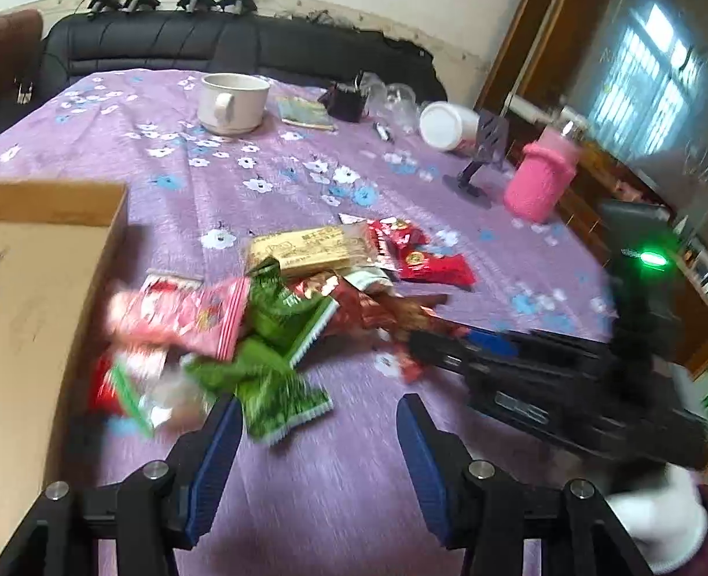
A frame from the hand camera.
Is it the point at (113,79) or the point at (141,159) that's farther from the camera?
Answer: the point at (113,79)
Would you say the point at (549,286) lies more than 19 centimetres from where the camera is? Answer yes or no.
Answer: yes
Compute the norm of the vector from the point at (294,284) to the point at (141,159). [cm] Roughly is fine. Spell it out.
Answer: twenty-two centimetres
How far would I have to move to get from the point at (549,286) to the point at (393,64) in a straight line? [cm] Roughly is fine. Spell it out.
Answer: one hundred thirty-seven centimetres
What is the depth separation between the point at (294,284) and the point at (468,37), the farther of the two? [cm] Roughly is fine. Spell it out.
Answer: one hundred twenty-four centimetres
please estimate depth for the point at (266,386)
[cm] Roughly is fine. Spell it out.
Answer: fifteen centimetres
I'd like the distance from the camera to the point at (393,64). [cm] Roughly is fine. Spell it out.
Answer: one hundred thirty-three centimetres
